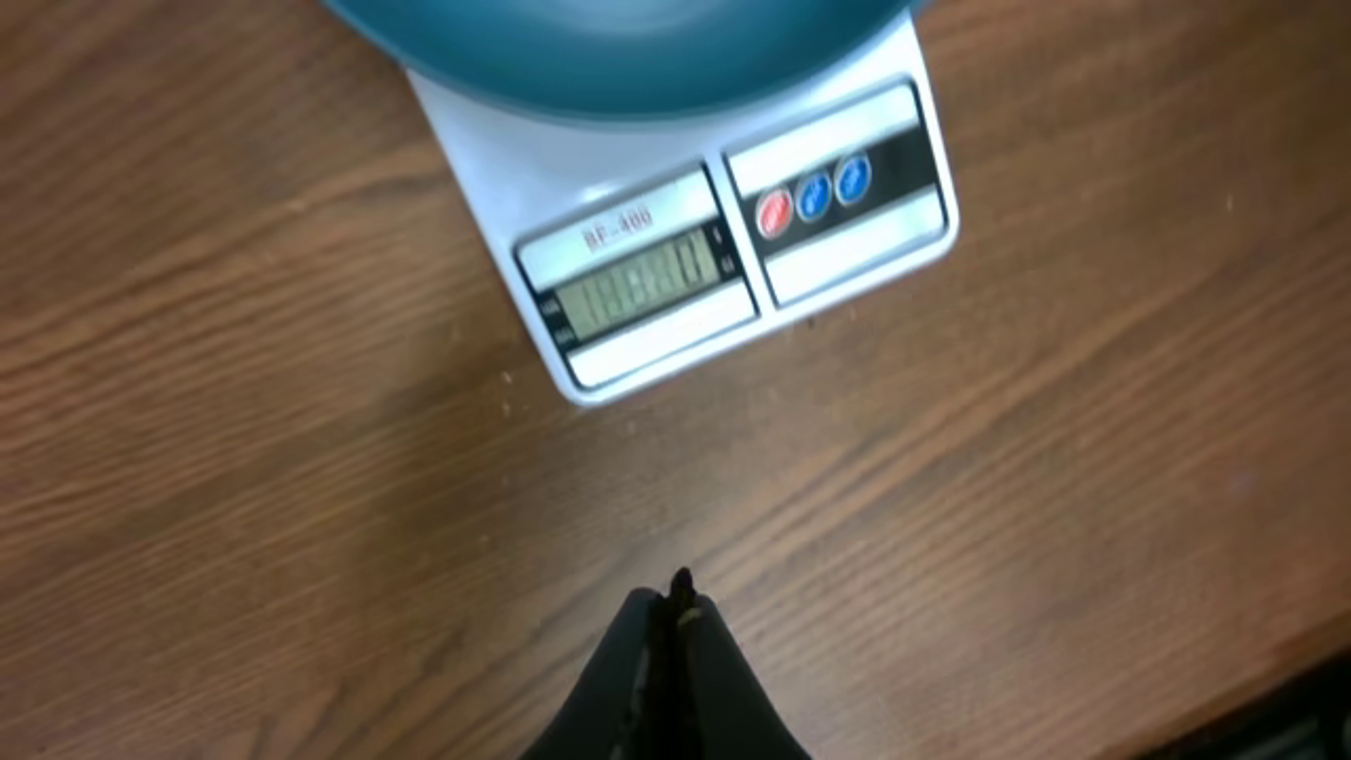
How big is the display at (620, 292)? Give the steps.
True size ≈ 5.2 cm
Edges: (568, 316), (713, 253)
Size in the image = sqrt((713 - 568)^2 + (316 - 253)^2) = 158 px
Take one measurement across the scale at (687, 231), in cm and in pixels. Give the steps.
True size ≈ 15.3 cm
Edges: (485, 242), (940, 137)
Size in the image = sqrt((940 - 485)^2 + (242 - 137)^2) = 467 px
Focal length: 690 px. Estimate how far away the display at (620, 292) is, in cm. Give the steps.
Depth = focal length * true size / size in the image = 690 * 5.2 / 158 = 22.7 cm
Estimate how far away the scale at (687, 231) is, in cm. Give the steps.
Depth = focal length * true size / size in the image = 690 * 15.3 / 467 = 22.6 cm
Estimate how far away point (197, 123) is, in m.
0.22
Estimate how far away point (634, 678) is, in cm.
6.8
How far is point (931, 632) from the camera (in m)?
0.29
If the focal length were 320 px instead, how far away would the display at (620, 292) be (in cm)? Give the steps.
Depth = focal length * true size / size in the image = 320 * 5.2 / 158 = 10.5 cm
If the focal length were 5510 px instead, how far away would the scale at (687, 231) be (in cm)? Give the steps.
Depth = focal length * true size / size in the image = 5510 * 15.3 / 467 = 180.5 cm
